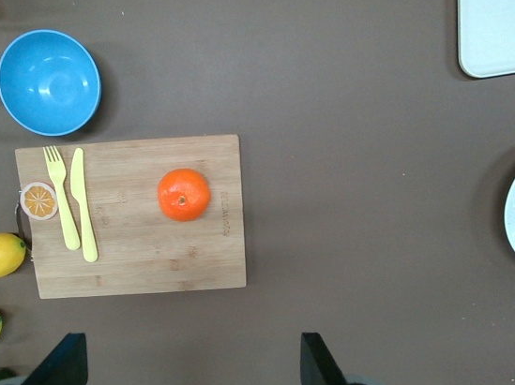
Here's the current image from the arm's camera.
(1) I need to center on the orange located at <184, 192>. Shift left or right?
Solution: left
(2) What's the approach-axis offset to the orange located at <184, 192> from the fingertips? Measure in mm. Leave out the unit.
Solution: 334
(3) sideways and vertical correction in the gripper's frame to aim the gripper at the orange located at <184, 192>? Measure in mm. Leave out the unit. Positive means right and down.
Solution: (-36, -48)
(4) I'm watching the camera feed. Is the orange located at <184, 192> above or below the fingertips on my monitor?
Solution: above
